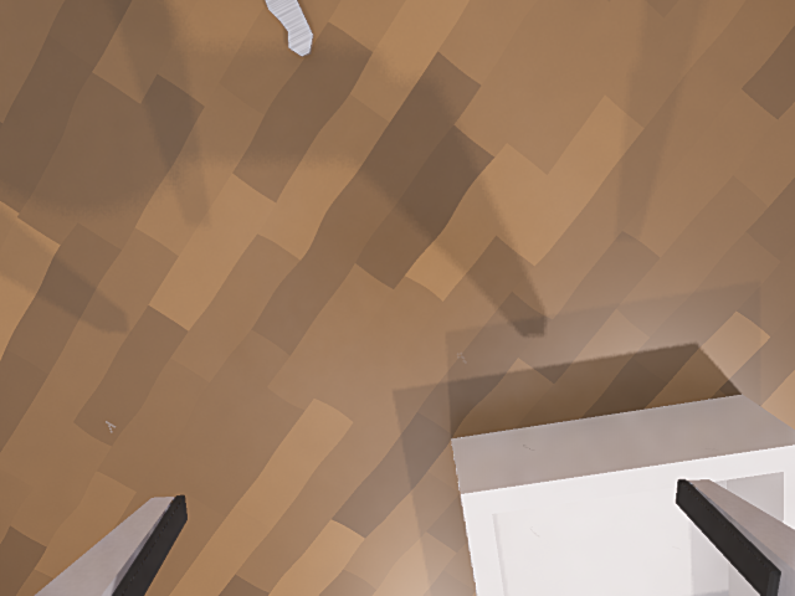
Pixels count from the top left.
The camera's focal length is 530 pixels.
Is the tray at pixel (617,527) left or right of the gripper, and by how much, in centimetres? Right: 5.9 cm.
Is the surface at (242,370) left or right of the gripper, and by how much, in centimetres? Left: 5.0 cm.
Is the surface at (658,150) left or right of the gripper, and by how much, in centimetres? Right: 5.9 cm.
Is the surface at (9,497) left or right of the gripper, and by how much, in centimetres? Left: 12.3 cm.
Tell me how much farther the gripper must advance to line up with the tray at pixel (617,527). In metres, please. ~0.038 m.
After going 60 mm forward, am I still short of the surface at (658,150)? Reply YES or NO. NO.
